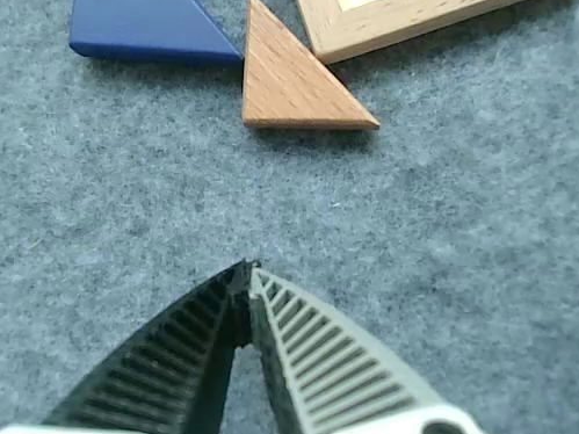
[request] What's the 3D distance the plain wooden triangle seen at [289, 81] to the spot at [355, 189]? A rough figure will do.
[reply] 3cm
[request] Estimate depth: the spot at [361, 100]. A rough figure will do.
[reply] 14cm
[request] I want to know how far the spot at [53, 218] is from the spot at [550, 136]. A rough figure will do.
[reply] 13cm
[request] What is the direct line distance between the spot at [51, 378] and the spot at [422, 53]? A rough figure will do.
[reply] 13cm
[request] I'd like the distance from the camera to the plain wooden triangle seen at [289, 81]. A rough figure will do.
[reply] 13cm
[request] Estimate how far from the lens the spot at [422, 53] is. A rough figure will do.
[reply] 14cm
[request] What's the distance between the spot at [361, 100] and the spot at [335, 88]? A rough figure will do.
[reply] 1cm
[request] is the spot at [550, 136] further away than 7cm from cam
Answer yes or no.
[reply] Yes
